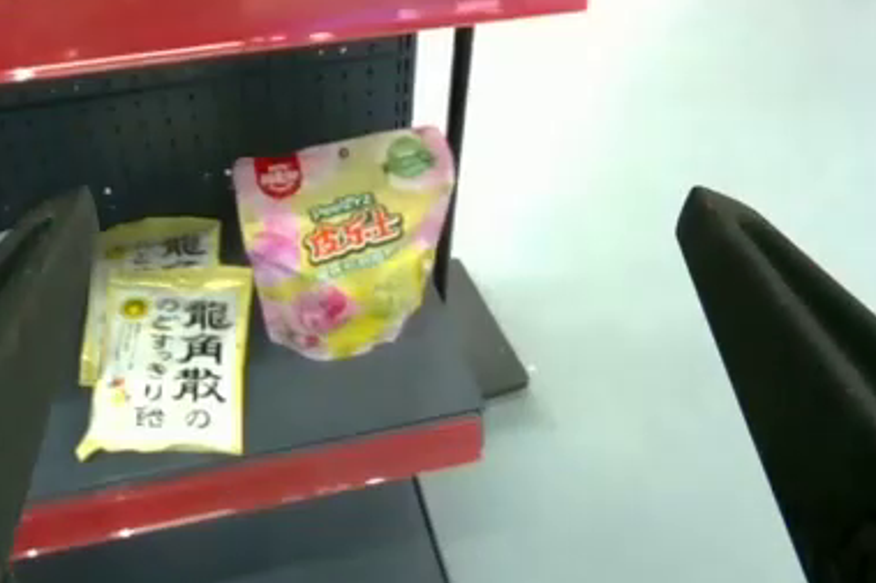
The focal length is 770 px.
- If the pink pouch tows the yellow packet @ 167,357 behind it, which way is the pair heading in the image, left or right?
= right
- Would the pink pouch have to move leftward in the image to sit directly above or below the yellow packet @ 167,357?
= yes
